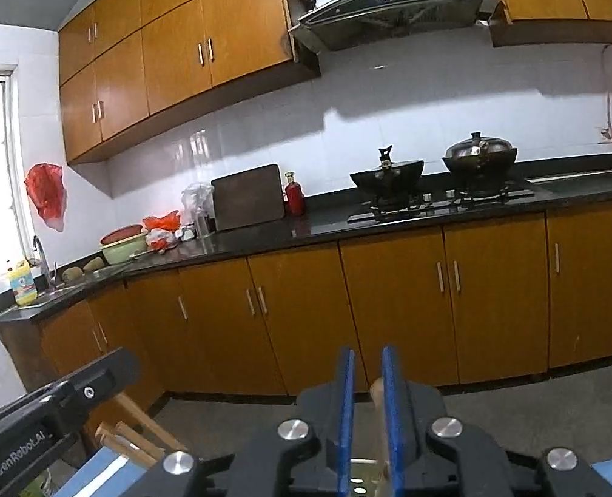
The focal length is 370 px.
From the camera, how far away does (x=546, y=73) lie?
140.7cm

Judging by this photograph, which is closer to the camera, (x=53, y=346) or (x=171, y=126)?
(x=53, y=346)

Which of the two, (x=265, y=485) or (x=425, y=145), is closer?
(x=265, y=485)

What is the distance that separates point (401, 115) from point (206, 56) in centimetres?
99.0

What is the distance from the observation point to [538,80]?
143.3 centimetres

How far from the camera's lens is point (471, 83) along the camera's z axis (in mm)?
1552

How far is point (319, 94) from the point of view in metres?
1.804

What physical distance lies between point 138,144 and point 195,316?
1.304 m

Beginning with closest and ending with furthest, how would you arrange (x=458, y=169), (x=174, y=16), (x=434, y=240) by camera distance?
(x=434, y=240) → (x=458, y=169) → (x=174, y=16)

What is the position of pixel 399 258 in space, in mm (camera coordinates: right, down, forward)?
(331, 36, 1299)

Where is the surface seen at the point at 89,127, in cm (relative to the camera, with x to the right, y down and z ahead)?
(-132.8, -72.2, 188.9)

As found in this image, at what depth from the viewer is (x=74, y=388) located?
0.130 metres

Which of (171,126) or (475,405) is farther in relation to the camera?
(171,126)

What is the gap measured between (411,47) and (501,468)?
75.64 inches

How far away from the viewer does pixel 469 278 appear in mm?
1234

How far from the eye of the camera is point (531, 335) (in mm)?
1213

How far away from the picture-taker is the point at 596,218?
102.8 centimetres

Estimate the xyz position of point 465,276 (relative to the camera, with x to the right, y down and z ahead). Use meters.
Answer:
(0.564, 0.097, 1.238)

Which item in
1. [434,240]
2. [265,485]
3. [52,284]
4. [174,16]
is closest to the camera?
[265,485]

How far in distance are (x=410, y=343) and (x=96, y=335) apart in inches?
55.34

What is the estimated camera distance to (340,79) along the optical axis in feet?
5.756

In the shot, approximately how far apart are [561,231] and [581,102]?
870 mm

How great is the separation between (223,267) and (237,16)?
1143 millimetres
